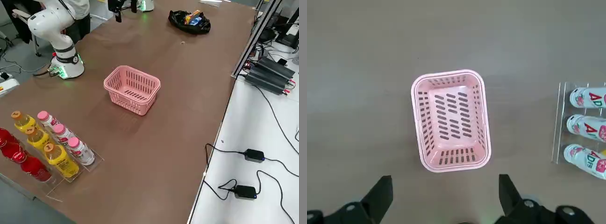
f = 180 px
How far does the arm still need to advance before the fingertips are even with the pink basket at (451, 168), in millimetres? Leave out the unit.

336

